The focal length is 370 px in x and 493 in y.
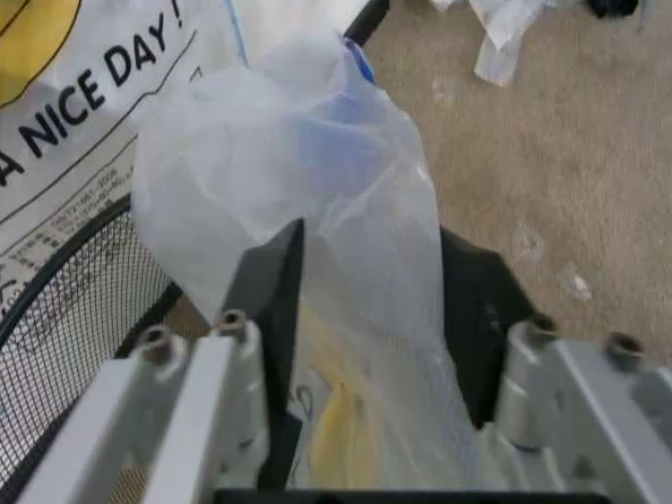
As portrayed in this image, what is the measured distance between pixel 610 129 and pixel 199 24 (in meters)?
0.62

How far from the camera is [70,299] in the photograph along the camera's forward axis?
0.34 meters

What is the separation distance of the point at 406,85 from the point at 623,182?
1.175ft

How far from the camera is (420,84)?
0.64m

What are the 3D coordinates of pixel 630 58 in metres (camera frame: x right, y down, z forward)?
(0.502, -0.247, 0.621)

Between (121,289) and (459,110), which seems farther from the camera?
(459,110)

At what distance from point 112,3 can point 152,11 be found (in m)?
0.03

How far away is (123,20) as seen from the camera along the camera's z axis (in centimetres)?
26.4

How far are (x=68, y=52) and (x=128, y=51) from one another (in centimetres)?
4.0

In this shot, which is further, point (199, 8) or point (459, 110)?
point (459, 110)

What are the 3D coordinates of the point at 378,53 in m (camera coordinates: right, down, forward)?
(0.078, -0.270, 0.667)

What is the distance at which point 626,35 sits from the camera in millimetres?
635

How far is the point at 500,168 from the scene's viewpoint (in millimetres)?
591

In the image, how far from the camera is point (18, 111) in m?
0.24

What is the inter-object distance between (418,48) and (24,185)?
0.60 meters

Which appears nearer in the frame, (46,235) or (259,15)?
(46,235)

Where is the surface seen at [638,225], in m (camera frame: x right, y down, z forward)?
(0.451, -0.029, 0.544)

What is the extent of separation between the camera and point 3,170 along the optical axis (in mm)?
253

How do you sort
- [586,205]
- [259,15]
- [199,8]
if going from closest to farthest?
[199,8] < [259,15] < [586,205]

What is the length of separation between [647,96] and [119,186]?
76.8 centimetres

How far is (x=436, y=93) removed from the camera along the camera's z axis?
63.6 centimetres

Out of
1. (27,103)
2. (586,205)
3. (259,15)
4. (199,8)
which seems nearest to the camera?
(27,103)

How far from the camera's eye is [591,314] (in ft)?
1.70
